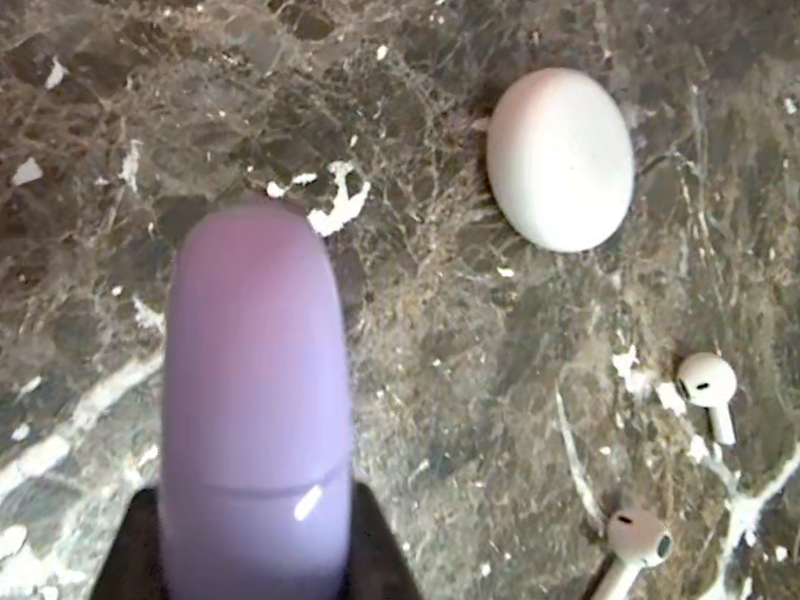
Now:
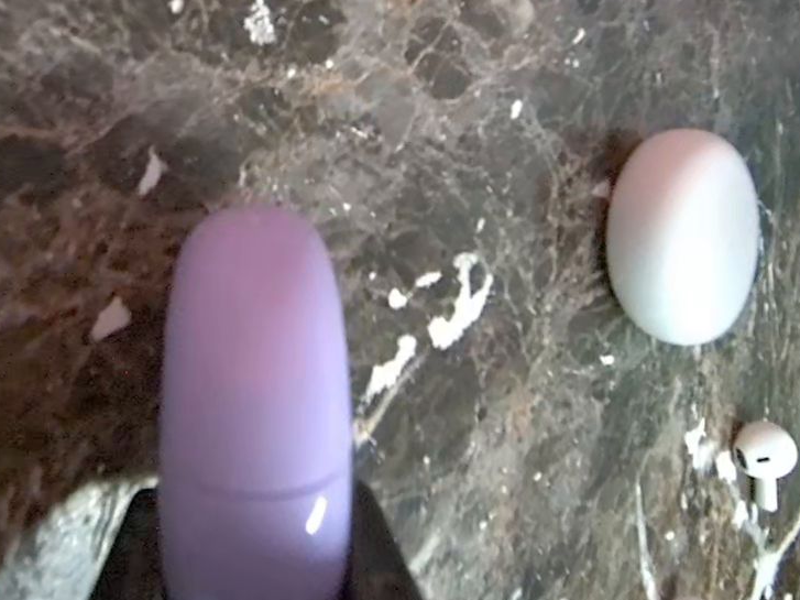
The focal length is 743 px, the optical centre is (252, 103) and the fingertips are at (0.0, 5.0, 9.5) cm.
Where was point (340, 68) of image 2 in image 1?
[209, 12]
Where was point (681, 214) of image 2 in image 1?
[540, 131]
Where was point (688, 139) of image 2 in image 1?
[549, 76]
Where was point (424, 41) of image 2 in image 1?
out of view
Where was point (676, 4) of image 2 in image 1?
out of view
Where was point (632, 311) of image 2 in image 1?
[516, 222]
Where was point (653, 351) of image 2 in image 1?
[560, 273]
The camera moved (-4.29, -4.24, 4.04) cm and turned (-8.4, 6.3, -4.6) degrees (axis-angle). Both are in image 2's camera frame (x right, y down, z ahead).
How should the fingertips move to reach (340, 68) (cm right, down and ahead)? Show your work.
Same point in image 1: (209, 12)
Lens distortion: small
Without the rotation = (209, 12) rotated by (8.4, -6.3, 4.6) degrees = (136, -110)
Parallax in x = 136 − 340 = -204 px
Pixels from centre = 136 − 252 = -116 px
Depth = (focal length × move right − pixels from centre × move ahead) / parallax = (743 × (-4.29) − (-116) × 4.04) / (-204) = (-3187.47 − (-468.64)) / (-204) = -2718.83 / (-204) = 13.3 cm
Right of the camera = (x − centre x) × depth / focal length = (340 − 252) × 13.3 / 743 = 1.6 cm
Down from the camera = (y − centre y) × depth / focal length = (68 − 103) × 13.3 / 743 = -0.6 cm
From the fingertips = (right, down, depth) − fingertips = (1.6, -0.6, 13.3) − (0.0, 5.0, 9.5) = (1.6, -5.6, 3.8) cm
Would closing now pinch that exact spot? no
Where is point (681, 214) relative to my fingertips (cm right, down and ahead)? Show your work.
Same point in image 1: (540, 131)
Lens distortion: small
Without the rotation = (540, 131) rotated by (8.4, -6.3, 4.6) degrees = (451, 42)
Parallax in x = 451 − 681 = -230 px
Pixels from centre = 451 − 252 = 199 px
Depth = (focal length × move right − pixels from centre × move ahead) / parallax = (743 × (-4.29) − 199 × 4.04) / (-230) = (-3187.47 − 803.96) / (-230) = -3991.43 / (-230) = 17.4 cm
Right of the camera ≈ 10.1 cm
Down from the camera ≈ 2.4 cm
From the fingertips = (right, down, depth) − fingertips = (10.1, 2.4, 17.4) − (0.0, 5.0, 9.5) = (10.1, -2.6, 7.9) cm
Would closing now pinch that exact spot? no
